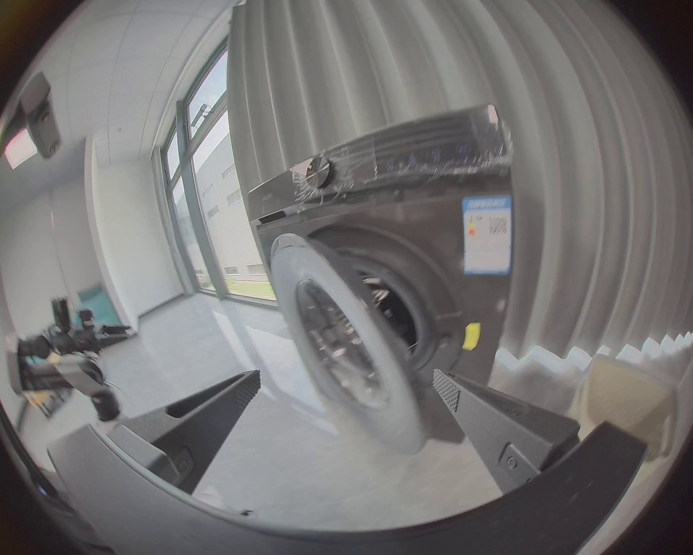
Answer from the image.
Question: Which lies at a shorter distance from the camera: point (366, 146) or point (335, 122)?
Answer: point (366, 146)

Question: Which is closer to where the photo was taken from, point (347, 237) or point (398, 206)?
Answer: point (398, 206)

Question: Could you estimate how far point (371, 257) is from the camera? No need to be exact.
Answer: 0.34 m

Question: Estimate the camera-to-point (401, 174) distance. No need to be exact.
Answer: 0.24 m

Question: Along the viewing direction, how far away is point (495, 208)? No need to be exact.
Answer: 0.20 m

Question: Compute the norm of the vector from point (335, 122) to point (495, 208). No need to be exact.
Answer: 0.78 m

